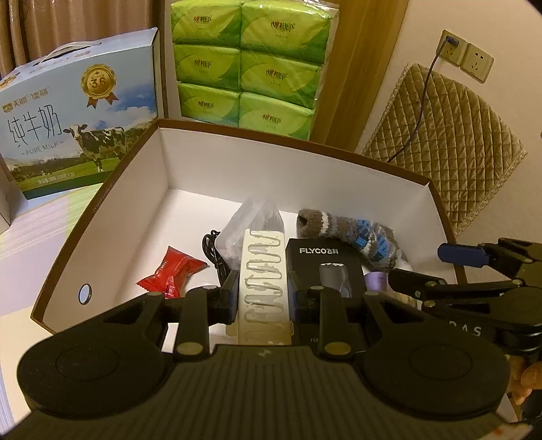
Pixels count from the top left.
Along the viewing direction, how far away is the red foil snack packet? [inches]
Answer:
9.5 inches.
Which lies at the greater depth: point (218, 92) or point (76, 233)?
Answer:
Point (218, 92).
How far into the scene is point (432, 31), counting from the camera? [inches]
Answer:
18.4 inches.
